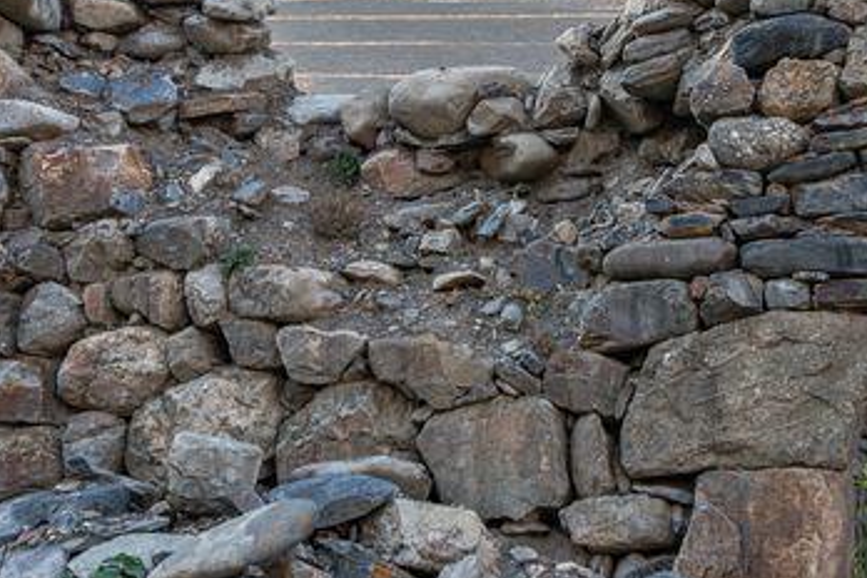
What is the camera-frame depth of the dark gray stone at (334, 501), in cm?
452.0
